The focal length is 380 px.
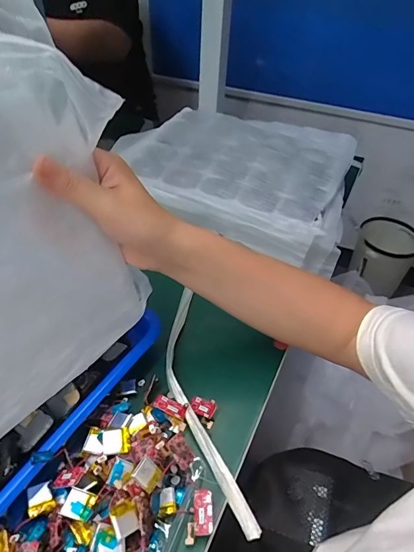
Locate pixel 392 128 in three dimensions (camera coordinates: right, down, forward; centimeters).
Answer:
(46.2, -36.7, 95.1)

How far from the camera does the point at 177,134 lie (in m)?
0.58

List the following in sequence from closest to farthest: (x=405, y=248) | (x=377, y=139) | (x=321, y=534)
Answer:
(x=321, y=534), (x=377, y=139), (x=405, y=248)

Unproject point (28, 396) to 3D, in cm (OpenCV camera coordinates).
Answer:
(-13.3, 9.0, 28.4)

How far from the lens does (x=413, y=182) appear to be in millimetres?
1052

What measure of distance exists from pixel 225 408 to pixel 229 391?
0.02 m

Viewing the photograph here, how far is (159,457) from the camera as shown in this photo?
305mm

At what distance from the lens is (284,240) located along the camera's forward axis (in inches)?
17.95

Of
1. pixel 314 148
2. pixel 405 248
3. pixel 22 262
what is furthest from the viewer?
pixel 405 248

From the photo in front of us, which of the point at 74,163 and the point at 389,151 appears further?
the point at 389,151

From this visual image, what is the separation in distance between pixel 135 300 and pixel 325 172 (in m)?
0.33

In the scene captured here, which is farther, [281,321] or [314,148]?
[314,148]

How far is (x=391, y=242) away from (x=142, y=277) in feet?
3.47

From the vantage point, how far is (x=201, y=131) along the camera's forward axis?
0.58 meters

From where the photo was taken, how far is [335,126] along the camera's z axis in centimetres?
104.4

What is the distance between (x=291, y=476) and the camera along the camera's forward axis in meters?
0.43

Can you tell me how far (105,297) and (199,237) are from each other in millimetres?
93

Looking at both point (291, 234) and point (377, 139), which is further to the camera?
point (377, 139)

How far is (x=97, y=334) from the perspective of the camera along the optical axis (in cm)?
32.3

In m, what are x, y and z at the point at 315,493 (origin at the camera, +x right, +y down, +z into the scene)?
(0.118, 0.236, 0.414)

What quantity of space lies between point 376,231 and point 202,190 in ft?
2.93

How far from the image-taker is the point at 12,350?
26.8cm

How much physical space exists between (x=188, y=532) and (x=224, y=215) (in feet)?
1.08
